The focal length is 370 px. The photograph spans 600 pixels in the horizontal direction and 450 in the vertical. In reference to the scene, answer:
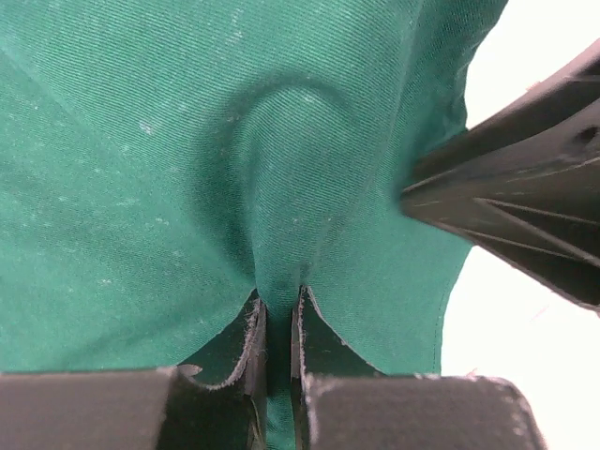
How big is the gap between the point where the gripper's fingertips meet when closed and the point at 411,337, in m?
0.070

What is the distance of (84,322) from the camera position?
146mm

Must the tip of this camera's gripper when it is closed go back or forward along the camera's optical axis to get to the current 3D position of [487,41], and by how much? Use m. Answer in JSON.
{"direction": "forward", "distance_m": 0.065}

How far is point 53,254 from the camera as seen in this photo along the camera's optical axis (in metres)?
0.129

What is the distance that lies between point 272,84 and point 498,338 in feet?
0.933

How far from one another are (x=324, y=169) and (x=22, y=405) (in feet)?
0.276

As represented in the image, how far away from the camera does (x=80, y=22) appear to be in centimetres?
8.8

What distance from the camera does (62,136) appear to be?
10.8cm

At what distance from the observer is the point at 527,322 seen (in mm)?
290

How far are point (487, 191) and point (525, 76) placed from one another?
0.486ft

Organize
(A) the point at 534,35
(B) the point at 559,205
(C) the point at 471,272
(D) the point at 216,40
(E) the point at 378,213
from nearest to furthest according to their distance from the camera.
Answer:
1. (D) the point at 216,40
2. (B) the point at 559,205
3. (E) the point at 378,213
4. (A) the point at 534,35
5. (C) the point at 471,272

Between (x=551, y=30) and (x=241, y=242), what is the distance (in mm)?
230

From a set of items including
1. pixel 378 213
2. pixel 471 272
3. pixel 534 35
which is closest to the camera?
pixel 378 213

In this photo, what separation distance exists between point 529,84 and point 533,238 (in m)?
0.144

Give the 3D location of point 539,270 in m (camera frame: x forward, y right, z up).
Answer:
(0.132, 0.085, -0.015)

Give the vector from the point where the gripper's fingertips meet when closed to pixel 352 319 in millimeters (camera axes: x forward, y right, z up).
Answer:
(5, 27, -14)

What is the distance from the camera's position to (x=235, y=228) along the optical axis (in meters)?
0.123

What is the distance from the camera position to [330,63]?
0.090 meters

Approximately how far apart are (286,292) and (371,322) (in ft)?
0.172

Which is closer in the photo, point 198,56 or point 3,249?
point 198,56

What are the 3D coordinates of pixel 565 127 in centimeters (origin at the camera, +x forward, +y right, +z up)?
(9.9, 7.1, 2.8)

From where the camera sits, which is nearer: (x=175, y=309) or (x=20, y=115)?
(x=20, y=115)

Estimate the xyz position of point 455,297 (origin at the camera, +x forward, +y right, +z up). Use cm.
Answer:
(26.9, 11.0, -5.1)

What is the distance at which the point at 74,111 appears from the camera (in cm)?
10.0

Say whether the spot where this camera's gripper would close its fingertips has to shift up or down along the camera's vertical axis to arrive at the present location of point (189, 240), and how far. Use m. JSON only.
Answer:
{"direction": "up", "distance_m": 0.020}

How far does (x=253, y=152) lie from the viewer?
0.343ft

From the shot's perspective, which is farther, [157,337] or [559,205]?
[157,337]
